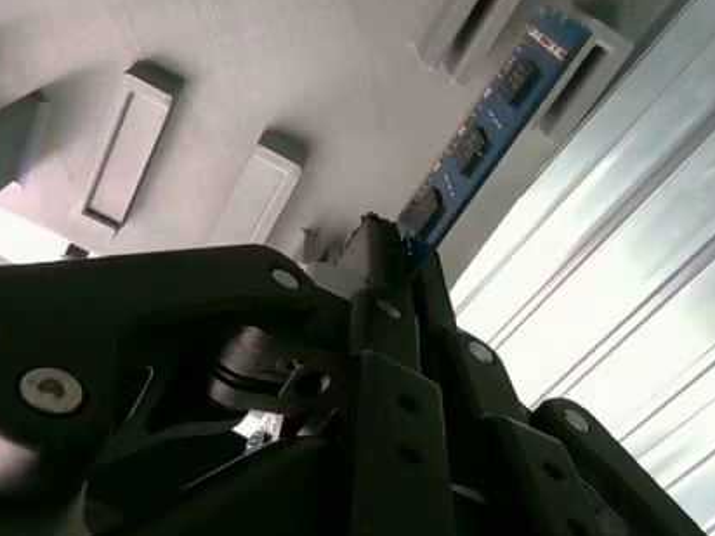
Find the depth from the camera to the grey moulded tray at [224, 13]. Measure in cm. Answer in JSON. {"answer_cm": 22.2}
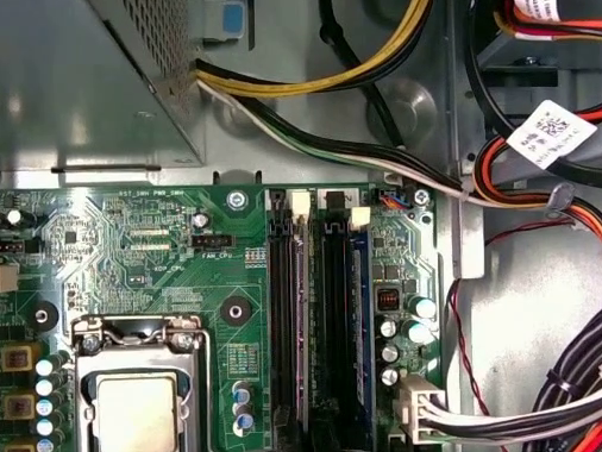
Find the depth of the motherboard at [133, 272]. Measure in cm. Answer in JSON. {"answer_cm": 18.0}
